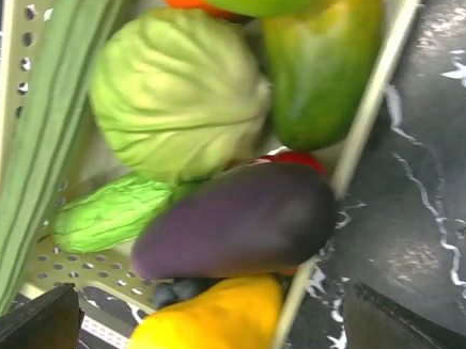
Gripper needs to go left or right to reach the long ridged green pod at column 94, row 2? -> left
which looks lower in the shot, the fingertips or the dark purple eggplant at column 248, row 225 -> the fingertips
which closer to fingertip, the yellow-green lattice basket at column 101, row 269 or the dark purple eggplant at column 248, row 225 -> the dark purple eggplant
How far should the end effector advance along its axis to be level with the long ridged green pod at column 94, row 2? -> 18.9 centimetres
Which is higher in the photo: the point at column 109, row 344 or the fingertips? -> the fingertips
